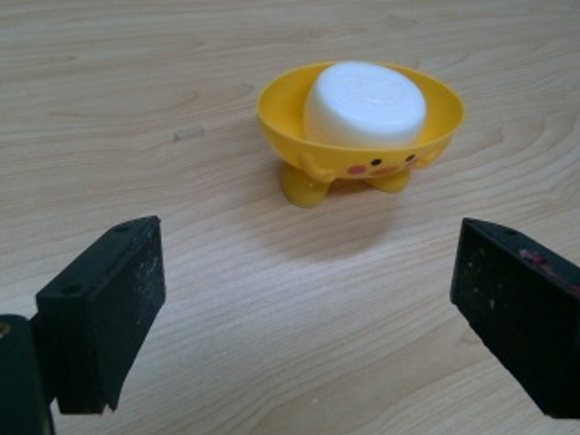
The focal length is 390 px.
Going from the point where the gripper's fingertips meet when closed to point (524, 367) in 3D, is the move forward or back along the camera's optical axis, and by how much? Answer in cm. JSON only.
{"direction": "back", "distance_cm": 3.7}

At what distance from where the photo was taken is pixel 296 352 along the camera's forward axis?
0.190 meters

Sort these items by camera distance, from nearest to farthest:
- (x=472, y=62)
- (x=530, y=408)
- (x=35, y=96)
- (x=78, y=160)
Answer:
(x=530, y=408) → (x=78, y=160) → (x=35, y=96) → (x=472, y=62)

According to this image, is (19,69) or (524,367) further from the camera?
(19,69)

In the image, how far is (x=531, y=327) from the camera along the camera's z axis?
0.075 m

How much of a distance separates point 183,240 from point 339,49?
0.239m

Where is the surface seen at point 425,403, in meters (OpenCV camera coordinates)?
(0.064, 0.088, 0.189)

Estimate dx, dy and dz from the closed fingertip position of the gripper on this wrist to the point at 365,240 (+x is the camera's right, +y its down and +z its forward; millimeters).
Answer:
(41, 6, 123)

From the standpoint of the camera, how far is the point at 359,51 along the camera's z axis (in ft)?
1.180

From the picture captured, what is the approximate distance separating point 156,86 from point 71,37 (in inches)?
3.41

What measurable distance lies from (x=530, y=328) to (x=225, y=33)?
33.3 cm

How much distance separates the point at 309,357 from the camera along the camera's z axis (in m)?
0.190

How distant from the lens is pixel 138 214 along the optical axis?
216mm

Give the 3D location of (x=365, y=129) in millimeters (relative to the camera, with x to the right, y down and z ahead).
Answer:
(38, -44, 201)

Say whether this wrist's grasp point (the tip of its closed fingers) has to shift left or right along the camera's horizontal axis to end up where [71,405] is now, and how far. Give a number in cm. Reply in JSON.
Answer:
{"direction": "left", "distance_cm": 4.2}

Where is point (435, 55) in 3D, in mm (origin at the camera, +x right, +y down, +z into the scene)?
(138, -154, 380)

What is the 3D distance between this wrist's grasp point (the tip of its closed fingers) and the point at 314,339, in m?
0.098

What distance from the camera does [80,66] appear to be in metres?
0.277

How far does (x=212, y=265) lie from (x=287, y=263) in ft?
0.133

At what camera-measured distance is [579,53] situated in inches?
17.31

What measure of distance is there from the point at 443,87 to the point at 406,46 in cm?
15.7

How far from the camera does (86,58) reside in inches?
11.16

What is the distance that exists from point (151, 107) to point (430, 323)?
0.731 ft

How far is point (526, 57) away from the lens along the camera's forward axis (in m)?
0.412

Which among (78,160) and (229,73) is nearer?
(78,160)

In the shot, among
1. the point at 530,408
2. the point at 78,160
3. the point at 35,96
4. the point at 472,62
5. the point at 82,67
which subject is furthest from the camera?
the point at 472,62

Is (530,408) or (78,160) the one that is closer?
(530,408)
